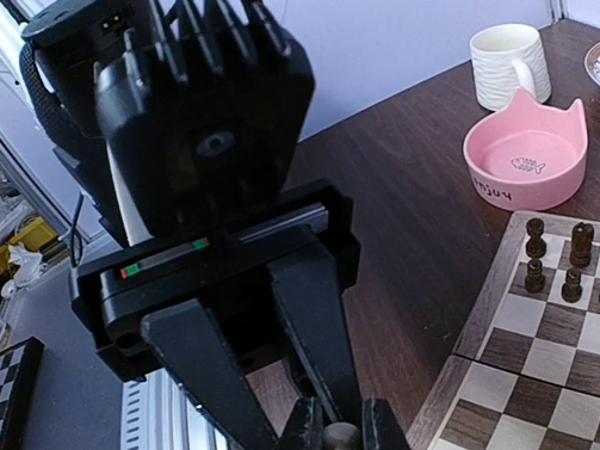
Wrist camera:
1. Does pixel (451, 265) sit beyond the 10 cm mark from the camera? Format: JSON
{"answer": true}
